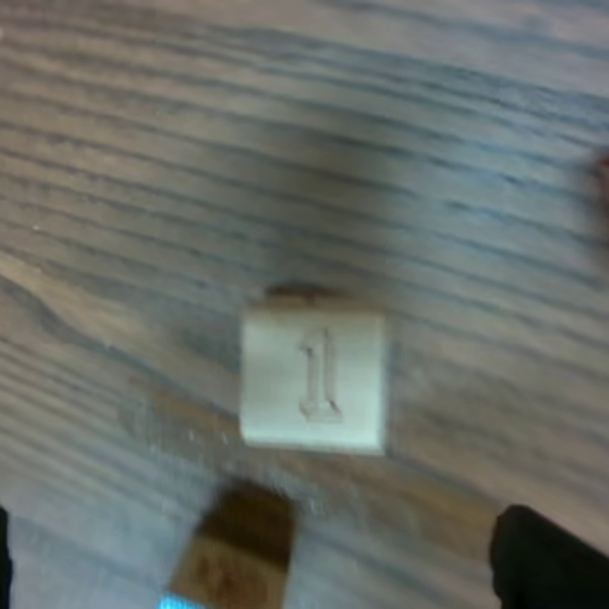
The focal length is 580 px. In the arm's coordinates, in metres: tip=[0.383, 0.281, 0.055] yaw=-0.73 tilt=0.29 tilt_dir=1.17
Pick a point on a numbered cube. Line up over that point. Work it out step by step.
Numbered cube: at (316, 341)
Going straight down, the gripper lands at: (278, 461)
Error right in the picture ~ 0.008 m
Error up in the picture ~ 0.026 m
Picture right, in the arm's axes = (cos(yaw), sin(yaw)) = (cos(-0.73), sin(-0.73)) = (0.745, -0.667)
Picture up, in the arm's axes = (-sin(yaw), cos(yaw)) = (0.667, 0.745)
Move = error right * picture right + error up * picture up = 0.008 * (0.745, -0.667) + 0.026 * (0.667, 0.745) = (0.023, 0.014) m
Goal = tip + move = (0.383, 0.281) + (0.023, 0.014) = (0.406, 0.295) m
Length of the move = sqrt(0.023**2 + 0.014**2) = 0.027 m
Lined up already (within 0.02 m)? 0.027 >= 0.02, so no
